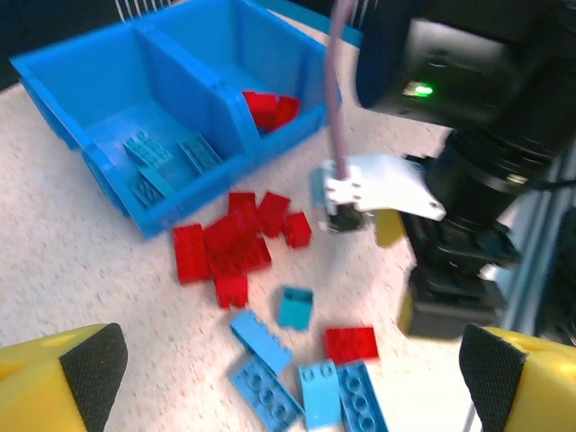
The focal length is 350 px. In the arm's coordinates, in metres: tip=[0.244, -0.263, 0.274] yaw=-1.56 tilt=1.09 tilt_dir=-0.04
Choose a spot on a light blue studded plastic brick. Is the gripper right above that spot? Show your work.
Light blue studded plastic brick: at (258, 386)
Spot straight below the gripper: (266, 422)
Gap right in the picture ≈ -0.009 m
Gap up in the picture ≈ 0.027 m
Picture right, in the arm's axes = (cos(yaw), sin(yaw)) = (cos(-1.56), sin(-1.56)) = (0.011, -1.000)
Picture up, in the arm's axes = (-sin(yaw), cos(yaw)) = (1.000, 0.011)
Move = gap right × picture right + gap up × picture up = -0.009 × (0.011, -1.000) + 0.027 × (1.000, 0.011) = (0.027, 0.009) m
New position = tip + move = (0.244, -0.263) + (0.027, 0.009) = (0.271, -0.254) m
Length of the move = √(0.027² + 0.009²) = 0.028 m
Lined up (within 0.02 m)? 0.028 ≥ 0.02, so no
